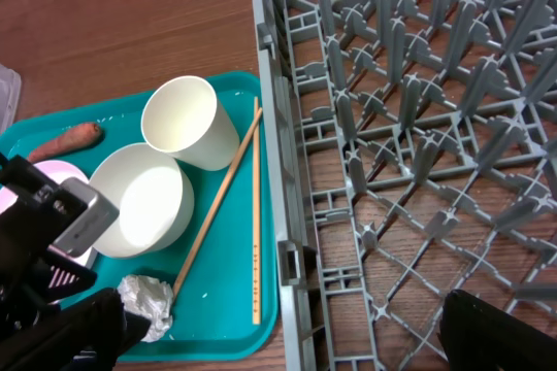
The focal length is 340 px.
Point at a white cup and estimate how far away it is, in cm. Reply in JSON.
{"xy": [187, 128], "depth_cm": 34.4}
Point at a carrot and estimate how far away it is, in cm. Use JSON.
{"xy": [82, 135], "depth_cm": 41.3}
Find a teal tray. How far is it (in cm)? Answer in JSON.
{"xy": [215, 333], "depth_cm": 32.0}
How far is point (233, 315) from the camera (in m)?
0.32
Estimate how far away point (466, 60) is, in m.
0.33
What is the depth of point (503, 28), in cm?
32.1
